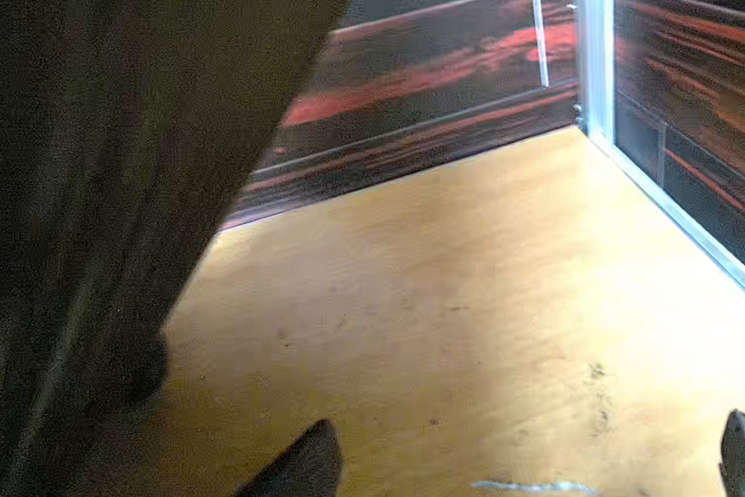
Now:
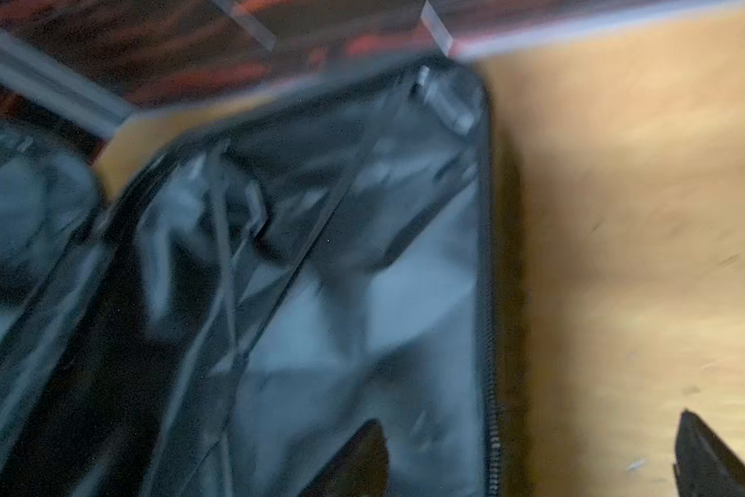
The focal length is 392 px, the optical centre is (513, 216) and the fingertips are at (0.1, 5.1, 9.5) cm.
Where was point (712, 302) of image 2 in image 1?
[441, 348]
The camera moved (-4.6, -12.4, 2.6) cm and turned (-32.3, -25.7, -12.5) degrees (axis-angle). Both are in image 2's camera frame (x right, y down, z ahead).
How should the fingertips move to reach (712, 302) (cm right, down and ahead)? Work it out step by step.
Same point in image 1: (441, 348)
Lens distortion: small
With the camera's turn undone = (441, 348) rotated by (32.3, 25.7, 12.5) degrees = (621, 120)
Disparity in y = 120 − 302 = -182 px
Pixels from centre = 120 − 216 = -96 px
Depth = (focal length × move down − pixels from centre × move ahead) ÷ disparity = (392 × (-12.4) − (-96) × 2.6) ÷ (-182) = (-4860.8 − (-249.6)) ÷ (-182) = -4611.2 ÷ (-182) = 25.3 cm
Right of the camera ≈ 12.8 cm
Down from the camera ≈ 5.2 cm
Offset = (right, down, depth) − fingertips = (12.8, 5.2, 25.3) − (0.1, 5.1, 9.5) = (12.7, 0.1, 15.8) cm
Between the fingers? no
